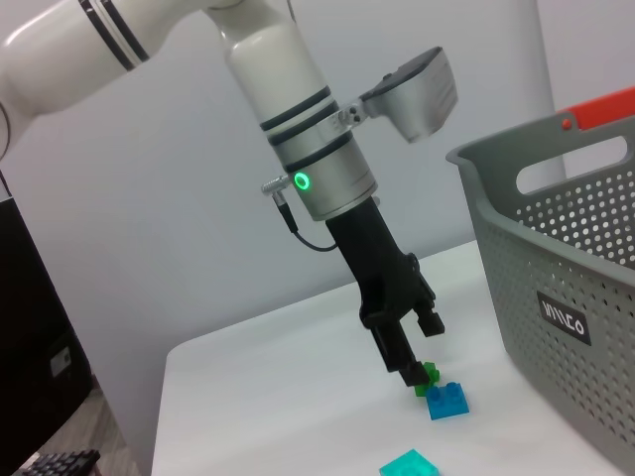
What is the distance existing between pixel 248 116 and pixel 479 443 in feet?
1.619

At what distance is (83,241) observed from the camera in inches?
30.49

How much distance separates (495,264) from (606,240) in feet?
0.563

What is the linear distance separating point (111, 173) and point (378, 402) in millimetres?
446

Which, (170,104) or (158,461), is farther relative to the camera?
(170,104)

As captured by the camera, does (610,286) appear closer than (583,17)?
Yes

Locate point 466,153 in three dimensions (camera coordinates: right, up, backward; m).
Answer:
(0.124, 0.075, -0.523)

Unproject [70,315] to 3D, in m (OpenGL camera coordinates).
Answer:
(-0.334, -0.101, -0.800)

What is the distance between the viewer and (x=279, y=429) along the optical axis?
54.4 cm

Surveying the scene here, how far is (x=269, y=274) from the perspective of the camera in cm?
83.1

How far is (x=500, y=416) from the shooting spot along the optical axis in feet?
1.550

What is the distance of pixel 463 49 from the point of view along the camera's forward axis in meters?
0.803

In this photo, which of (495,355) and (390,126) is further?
(390,126)

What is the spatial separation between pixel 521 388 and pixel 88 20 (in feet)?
1.387

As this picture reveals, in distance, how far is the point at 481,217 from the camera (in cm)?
45.2

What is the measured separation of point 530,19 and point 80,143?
0.603m

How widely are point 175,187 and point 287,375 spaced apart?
296 mm

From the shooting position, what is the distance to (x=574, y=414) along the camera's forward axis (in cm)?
42.2

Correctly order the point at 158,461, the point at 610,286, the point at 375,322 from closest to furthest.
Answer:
the point at 610,286 < the point at 375,322 < the point at 158,461

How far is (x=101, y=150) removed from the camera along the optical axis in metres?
0.749

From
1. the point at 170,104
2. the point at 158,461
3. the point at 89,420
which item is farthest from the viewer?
the point at 89,420

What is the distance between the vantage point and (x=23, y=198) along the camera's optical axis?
0.750 m

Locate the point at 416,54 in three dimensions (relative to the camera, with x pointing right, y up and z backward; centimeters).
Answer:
(12.1, 24.4, -79.3)
